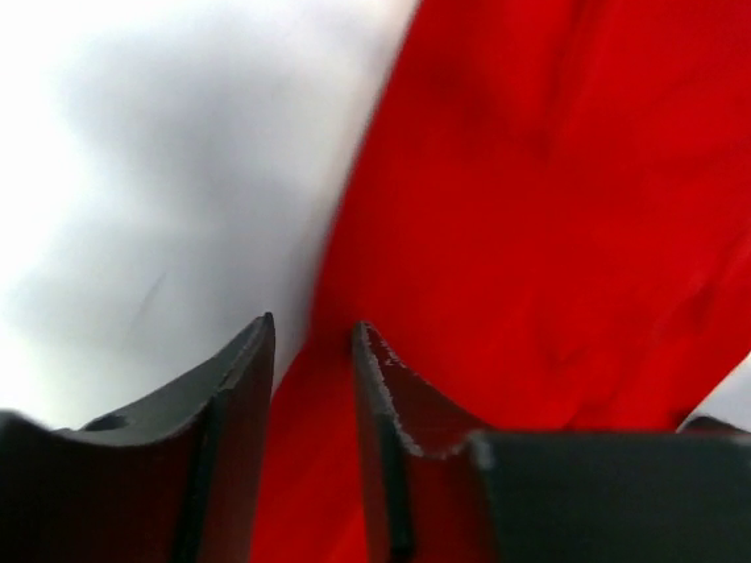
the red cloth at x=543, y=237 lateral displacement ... 82 millimeters to the right.
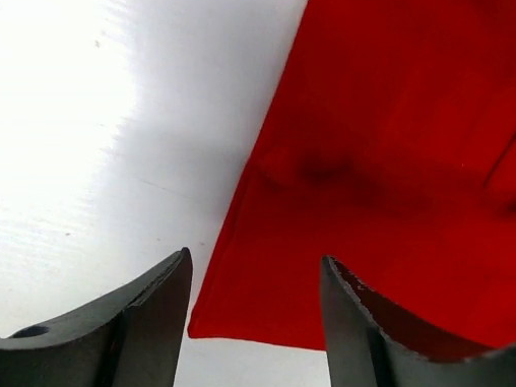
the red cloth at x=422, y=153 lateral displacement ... 80 millimeters to the right.
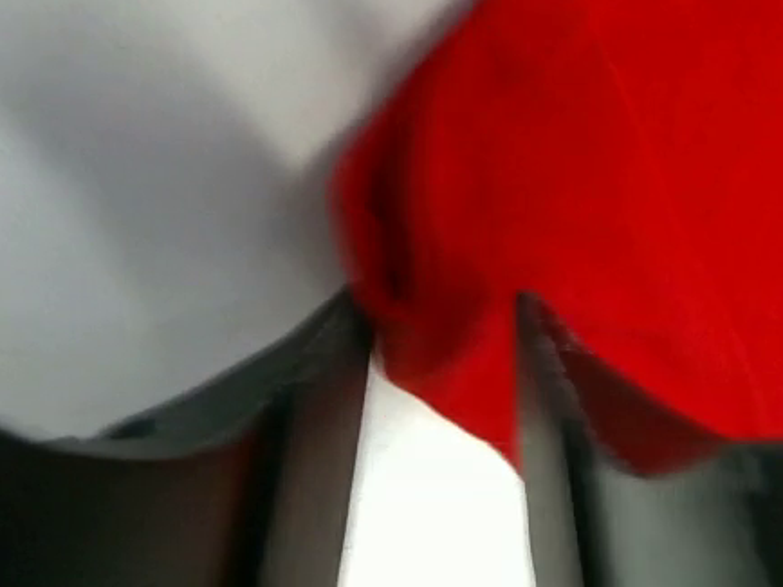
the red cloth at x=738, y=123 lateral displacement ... 90 millimeters to the right.
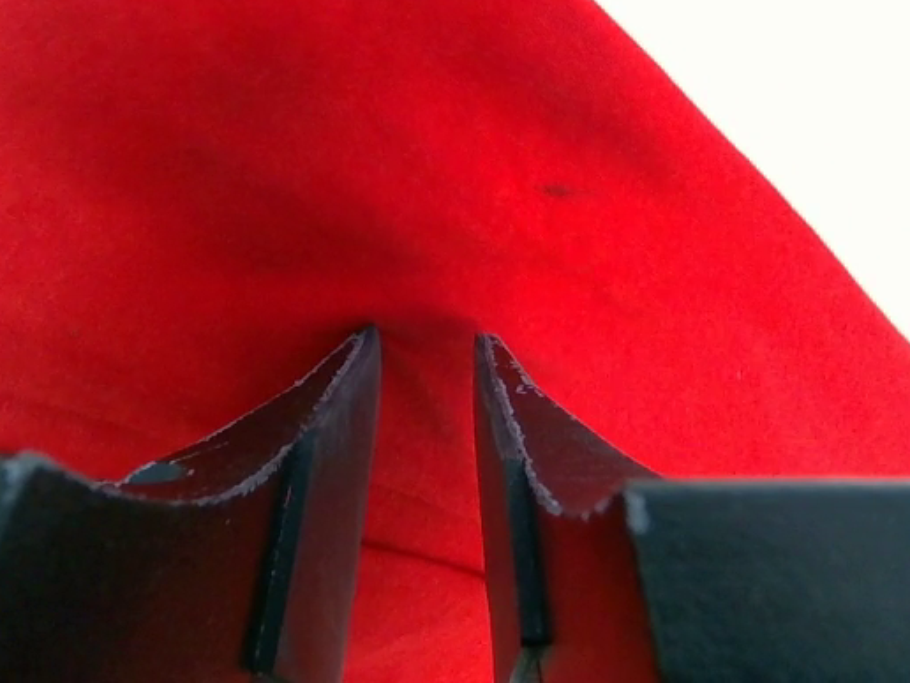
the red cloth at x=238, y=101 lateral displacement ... 36 millimeters to the left.
